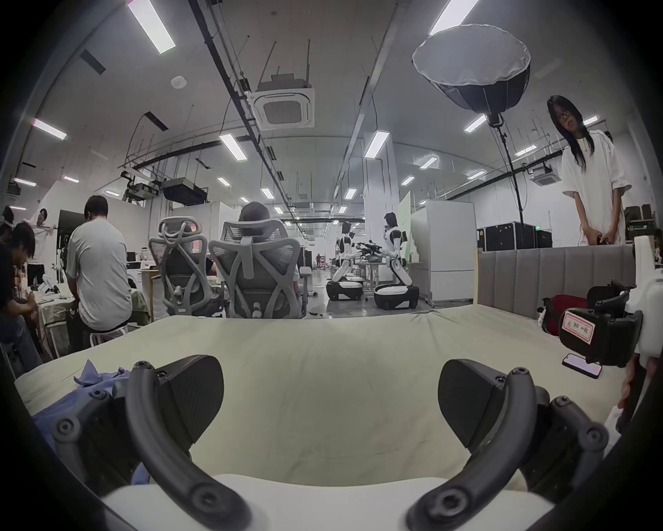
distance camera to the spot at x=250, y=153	5.34m
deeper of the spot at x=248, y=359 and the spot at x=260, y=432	the spot at x=248, y=359
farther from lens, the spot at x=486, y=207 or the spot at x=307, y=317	the spot at x=486, y=207
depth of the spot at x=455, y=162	6.24m
